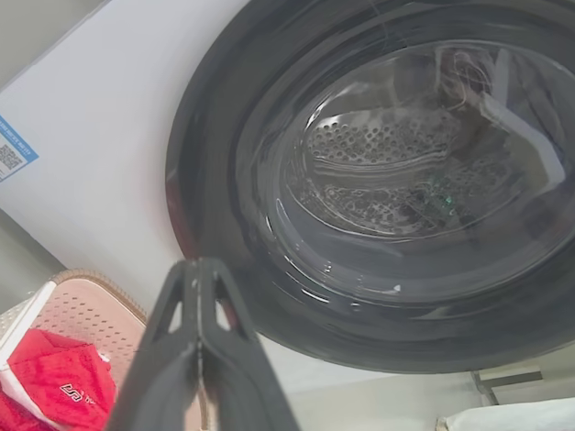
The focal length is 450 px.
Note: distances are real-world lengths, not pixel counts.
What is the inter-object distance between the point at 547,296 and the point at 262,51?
15.40 inches

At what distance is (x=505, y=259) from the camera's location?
0.53 metres

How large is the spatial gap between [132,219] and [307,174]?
0.21 metres

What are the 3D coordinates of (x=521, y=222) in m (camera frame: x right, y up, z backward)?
(0.236, -0.008, -0.506)

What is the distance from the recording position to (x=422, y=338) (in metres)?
0.55

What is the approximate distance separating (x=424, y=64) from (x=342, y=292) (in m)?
0.27

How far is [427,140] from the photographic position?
47.4 centimetres

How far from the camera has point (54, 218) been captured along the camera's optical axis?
0.54 m

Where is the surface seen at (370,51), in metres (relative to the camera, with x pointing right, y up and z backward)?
(0.064, 0.129, -0.381)

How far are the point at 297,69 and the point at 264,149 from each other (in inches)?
3.51

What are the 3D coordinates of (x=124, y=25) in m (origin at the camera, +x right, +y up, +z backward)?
(-0.143, 0.169, -0.388)

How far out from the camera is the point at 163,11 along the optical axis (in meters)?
0.38

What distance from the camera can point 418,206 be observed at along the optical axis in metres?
0.52

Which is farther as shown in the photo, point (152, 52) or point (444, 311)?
point (444, 311)

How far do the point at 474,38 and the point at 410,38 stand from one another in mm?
48

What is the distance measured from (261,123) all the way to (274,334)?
0.27 metres

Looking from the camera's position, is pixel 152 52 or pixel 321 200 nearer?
pixel 152 52

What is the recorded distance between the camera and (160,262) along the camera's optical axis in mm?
570

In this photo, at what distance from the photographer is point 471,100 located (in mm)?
439

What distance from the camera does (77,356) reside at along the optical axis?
52.5 cm
